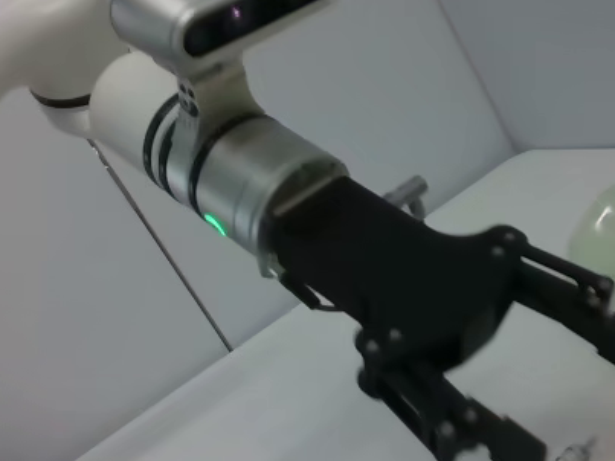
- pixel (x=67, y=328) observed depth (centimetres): 87.4
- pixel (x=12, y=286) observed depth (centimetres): 85.4
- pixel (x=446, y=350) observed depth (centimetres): 35.4
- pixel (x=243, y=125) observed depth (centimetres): 42.3
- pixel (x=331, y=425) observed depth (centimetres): 65.2
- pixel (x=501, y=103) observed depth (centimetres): 98.4
